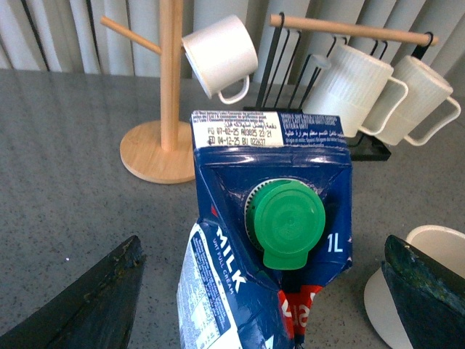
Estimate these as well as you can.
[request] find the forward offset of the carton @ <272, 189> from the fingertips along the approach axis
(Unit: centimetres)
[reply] 1.3 centimetres.
